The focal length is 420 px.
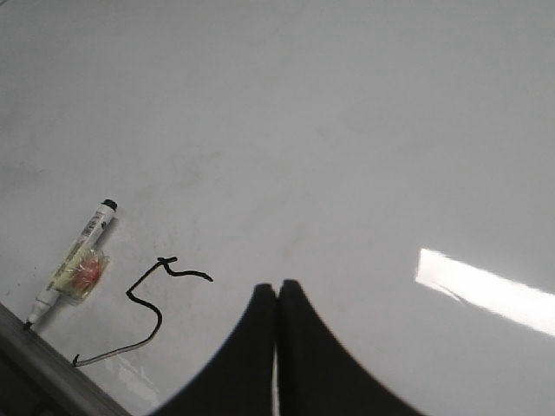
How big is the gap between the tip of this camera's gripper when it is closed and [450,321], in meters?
0.232

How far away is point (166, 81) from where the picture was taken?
0.537 meters

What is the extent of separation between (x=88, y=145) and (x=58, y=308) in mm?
201

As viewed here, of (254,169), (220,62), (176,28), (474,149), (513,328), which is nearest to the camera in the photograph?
(513,328)

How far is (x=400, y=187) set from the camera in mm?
376

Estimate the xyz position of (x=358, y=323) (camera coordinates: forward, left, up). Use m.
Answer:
(0.320, -0.058, -0.094)

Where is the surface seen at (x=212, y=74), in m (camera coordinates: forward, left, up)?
(0.522, 0.084, 0.152)

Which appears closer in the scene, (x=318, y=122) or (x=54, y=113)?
(x=318, y=122)

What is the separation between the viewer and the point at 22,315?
39.5cm

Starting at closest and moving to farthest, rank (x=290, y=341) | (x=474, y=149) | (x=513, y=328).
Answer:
(x=290, y=341) → (x=513, y=328) → (x=474, y=149)

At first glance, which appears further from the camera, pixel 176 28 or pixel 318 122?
pixel 176 28

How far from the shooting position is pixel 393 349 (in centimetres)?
30.5

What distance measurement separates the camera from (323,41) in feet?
1.672

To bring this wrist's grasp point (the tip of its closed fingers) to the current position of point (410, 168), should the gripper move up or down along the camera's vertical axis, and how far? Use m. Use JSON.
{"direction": "up", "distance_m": 0.059}

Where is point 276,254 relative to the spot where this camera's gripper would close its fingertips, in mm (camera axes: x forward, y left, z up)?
(249, 5, -16)

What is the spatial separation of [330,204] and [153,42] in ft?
1.220

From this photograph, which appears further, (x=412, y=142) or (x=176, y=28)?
(x=176, y=28)

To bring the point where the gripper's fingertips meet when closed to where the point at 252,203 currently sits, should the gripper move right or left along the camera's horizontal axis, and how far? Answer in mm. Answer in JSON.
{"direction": "left", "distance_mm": 28}

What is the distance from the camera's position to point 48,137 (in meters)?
0.530

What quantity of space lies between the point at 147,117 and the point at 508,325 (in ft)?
1.384

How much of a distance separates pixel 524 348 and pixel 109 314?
324 millimetres

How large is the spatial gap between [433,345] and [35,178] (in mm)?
455

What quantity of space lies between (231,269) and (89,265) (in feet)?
0.438

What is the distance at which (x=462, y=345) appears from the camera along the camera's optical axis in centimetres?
29.7

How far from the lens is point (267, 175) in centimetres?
41.7

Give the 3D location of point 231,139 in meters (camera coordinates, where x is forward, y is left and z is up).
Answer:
(0.455, 0.053, 0.064)

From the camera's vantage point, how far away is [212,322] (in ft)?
1.133
